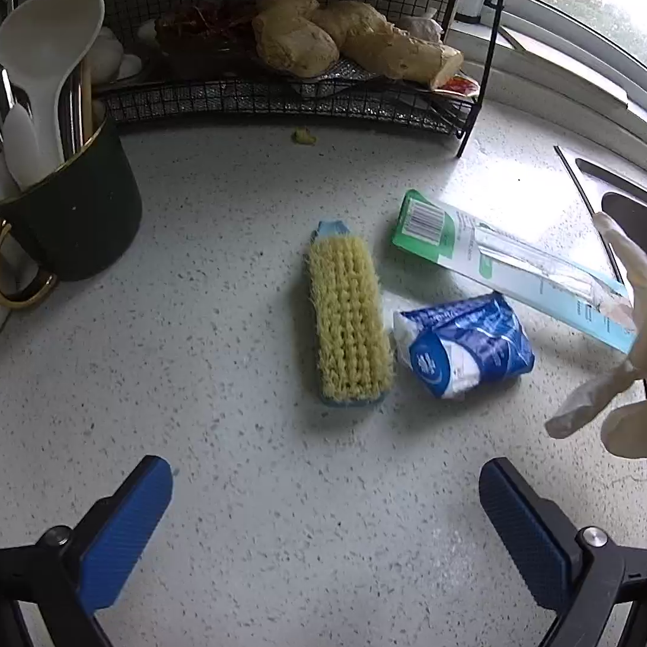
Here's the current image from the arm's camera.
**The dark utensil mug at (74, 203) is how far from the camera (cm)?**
Approx. 14.8 centimetres

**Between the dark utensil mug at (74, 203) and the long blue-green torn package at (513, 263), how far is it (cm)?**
Approx. 26.7 centimetres

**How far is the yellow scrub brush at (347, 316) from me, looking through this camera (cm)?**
Approx. 18.1 centimetres

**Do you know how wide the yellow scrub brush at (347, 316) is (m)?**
Approx. 0.035 metres

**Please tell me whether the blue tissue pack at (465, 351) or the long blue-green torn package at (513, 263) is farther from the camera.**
The long blue-green torn package

